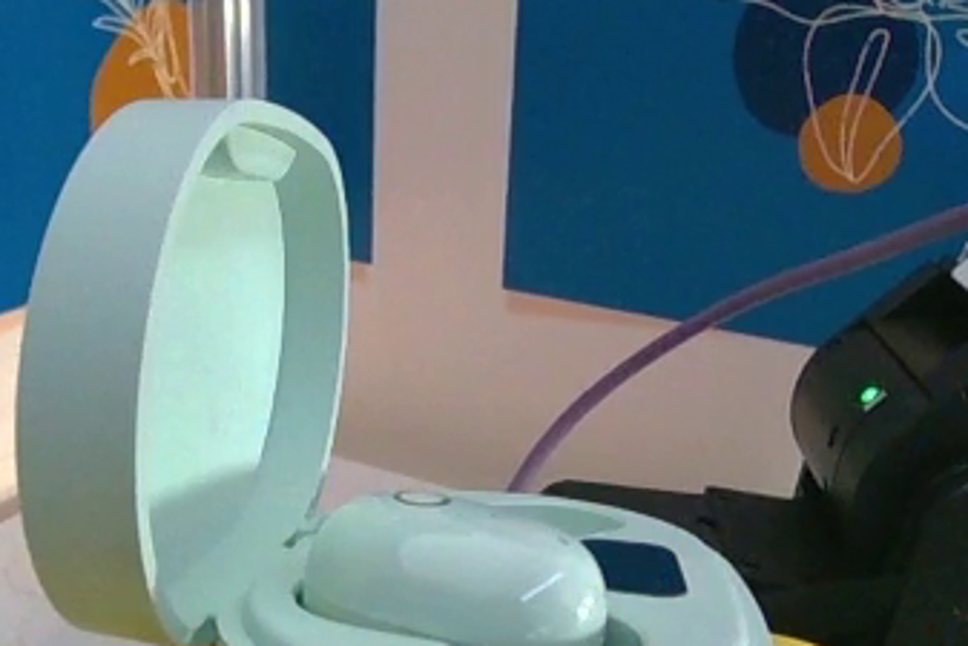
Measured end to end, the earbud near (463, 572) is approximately 2.1 cm.
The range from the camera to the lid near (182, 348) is 9.2 cm.
